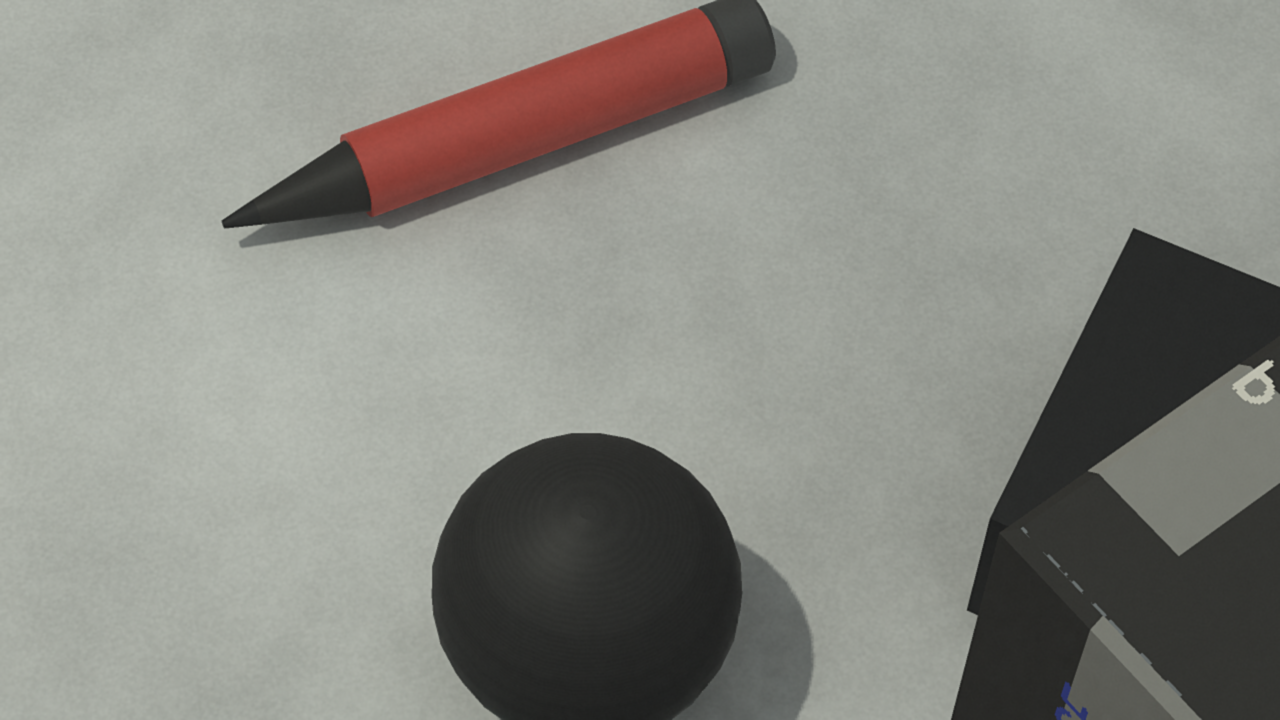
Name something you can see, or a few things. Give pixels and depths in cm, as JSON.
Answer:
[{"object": "ball", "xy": [586, 583], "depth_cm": 36.1}]

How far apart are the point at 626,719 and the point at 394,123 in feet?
0.342

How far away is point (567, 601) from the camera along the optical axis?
361mm

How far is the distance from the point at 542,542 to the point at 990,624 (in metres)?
0.187

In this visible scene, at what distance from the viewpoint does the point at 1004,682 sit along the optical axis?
181 mm

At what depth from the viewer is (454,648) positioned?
1.219 feet

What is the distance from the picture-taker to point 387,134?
42.7cm

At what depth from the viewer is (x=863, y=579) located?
0.405 meters

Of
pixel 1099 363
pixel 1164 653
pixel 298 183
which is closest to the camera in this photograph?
pixel 1164 653

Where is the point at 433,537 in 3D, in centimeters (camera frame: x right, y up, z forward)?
(-2.8, -2.4, 40.7)

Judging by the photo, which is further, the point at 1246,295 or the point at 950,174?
the point at 950,174

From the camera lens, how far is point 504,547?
0.364 metres

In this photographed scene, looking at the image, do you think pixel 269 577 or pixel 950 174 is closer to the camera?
pixel 269 577

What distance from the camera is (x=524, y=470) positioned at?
1.216 feet

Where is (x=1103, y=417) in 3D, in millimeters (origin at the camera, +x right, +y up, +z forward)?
(61, -8, 389)

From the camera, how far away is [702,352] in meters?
0.424

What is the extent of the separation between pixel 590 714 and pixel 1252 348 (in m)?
0.103

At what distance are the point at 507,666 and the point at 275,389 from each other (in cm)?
7.2
